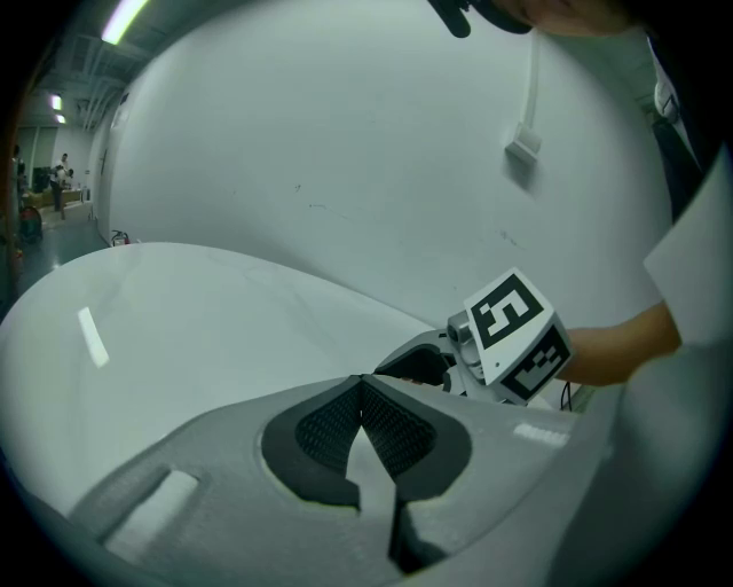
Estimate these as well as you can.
### Of the surface at (260,240) and the surface at (416,218), which is a longer way from the camera?
the surface at (260,240)

### Of the surface at (348,219) and the surface at (512,360), which is a longer way from the camera?
the surface at (348,219)

### Of the surface at (363,352) and the surface at (252,228), which is a longer way from the camera?
the surface at (252,228)

### I want to know how far the surface at (503,170) is from the camera.
0.335 m

